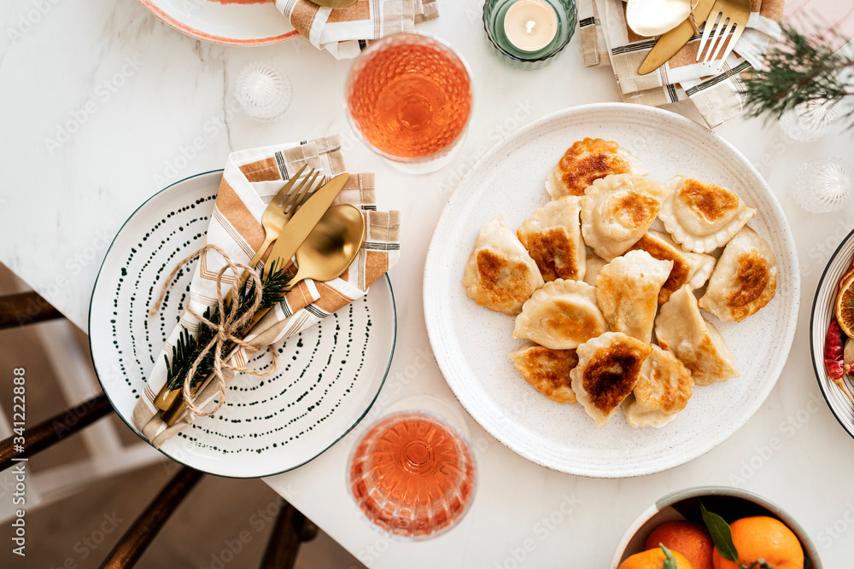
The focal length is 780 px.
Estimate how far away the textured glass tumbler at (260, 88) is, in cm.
69.2
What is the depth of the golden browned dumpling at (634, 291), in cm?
65.8
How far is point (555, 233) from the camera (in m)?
0.668
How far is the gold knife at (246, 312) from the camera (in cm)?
65.0
